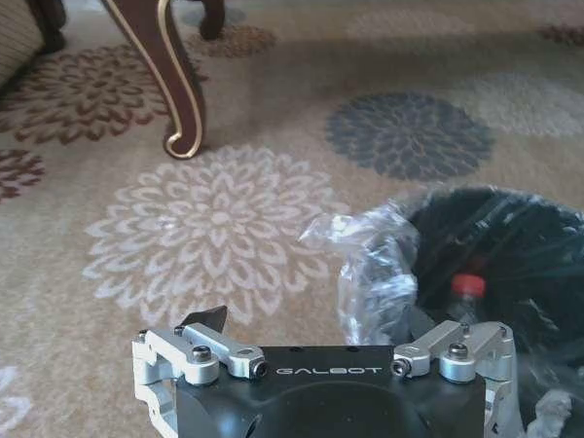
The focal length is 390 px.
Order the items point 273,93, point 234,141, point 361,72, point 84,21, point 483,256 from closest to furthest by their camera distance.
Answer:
point 483,256 < point 234,141 < point 273,93 < point 361,72 < point 84,21

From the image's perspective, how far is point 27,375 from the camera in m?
0.48

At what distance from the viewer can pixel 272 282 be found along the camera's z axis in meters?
0.58

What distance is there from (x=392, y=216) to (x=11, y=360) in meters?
0.53

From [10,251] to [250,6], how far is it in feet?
4.38

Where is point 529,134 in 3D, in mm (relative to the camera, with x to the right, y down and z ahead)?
(533, -189, 854)

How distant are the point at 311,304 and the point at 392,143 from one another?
449 millimetres

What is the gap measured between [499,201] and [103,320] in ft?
1.70

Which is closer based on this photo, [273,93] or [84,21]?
[273,93]

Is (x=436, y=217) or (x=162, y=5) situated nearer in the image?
(x=436, y=217)

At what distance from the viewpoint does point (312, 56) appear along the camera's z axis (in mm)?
1190

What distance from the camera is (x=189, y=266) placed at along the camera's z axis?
60.8 cm

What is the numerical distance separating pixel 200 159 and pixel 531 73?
3.117 ft

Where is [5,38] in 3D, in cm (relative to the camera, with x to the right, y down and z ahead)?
(-73.1, -46.1, 99.3)

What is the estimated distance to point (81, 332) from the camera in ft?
1.73

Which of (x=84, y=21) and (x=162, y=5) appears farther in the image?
(x=84, y=21)

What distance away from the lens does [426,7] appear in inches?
60.08

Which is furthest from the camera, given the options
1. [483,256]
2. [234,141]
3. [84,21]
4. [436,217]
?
[84,21]

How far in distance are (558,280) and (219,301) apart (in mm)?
414

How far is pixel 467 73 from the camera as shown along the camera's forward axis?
1.08 meters

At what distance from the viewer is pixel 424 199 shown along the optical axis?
0.32 meters

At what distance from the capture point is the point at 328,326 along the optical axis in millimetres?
524

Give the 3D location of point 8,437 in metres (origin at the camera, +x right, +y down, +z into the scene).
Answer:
(-0.321, 0.248, 0.433)
